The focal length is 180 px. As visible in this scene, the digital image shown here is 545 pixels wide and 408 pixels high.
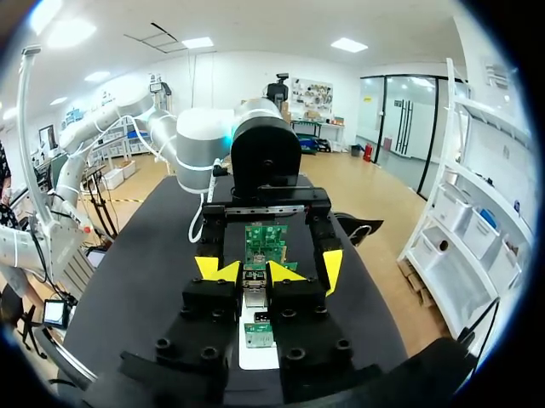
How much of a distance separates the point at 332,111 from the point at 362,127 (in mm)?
957

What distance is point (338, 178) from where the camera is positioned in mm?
2829

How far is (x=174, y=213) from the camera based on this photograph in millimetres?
535

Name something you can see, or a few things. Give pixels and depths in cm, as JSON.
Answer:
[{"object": "module", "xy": [254, 283], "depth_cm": 11.7}]

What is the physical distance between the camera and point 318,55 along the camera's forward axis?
125.49 inches

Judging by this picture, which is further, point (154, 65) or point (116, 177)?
point (154, 65)

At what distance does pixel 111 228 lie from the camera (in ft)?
4.604

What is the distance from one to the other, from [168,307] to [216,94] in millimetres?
4309

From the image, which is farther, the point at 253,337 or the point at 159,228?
the point at 159,228

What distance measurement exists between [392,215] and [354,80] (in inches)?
148.56

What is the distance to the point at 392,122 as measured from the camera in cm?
303.9

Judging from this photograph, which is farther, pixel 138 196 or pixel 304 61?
pixel 304 61

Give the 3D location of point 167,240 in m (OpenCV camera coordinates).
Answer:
(-0.255, 0.113, 0.427)

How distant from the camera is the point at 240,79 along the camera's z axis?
3.446 metres

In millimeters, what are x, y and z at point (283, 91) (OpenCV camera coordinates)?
(289, -1454, 2105)

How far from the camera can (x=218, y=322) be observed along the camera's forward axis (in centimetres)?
6.3

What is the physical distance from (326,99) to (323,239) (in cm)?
467.5
